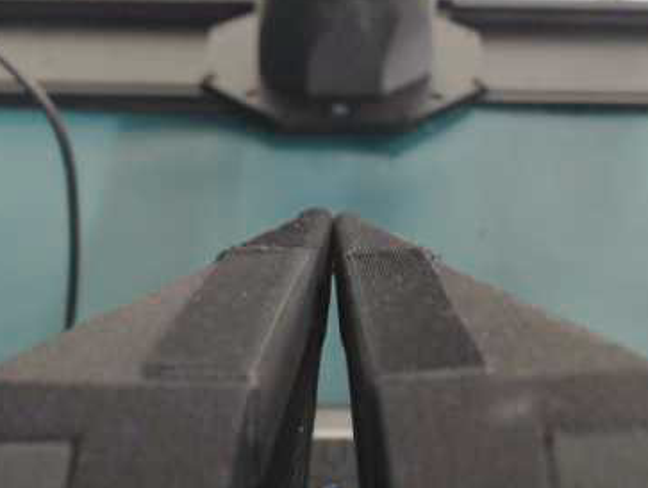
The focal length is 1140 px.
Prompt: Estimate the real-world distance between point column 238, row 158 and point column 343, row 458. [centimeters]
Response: 30.8 centimeters.

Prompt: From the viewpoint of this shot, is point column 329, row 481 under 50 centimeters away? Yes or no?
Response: Yes.

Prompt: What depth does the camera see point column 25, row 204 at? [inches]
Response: 25.9 inches.

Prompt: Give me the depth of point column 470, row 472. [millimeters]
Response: 61 millimeters.

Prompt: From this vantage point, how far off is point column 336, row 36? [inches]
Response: 27.7 inches.

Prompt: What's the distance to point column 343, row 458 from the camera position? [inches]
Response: 17.2 inches.

